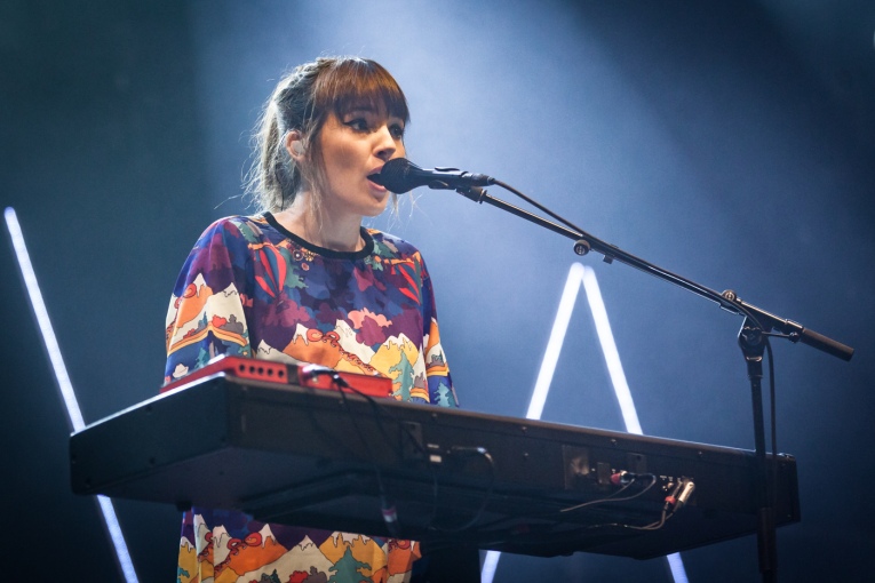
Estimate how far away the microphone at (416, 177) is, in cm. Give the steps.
Opposite edges: (385, 163), (492, 185)
Actual span across the view ≈ 14.8 cm
Apparent span = sqrt((492 - 385)^2 + (185 - 163)^2) = 109 px
Focal length ≈ 2980 px
Depth = focal length * actual span / apparent span = 2980 * 14.8 / 109 = 404.6 cm
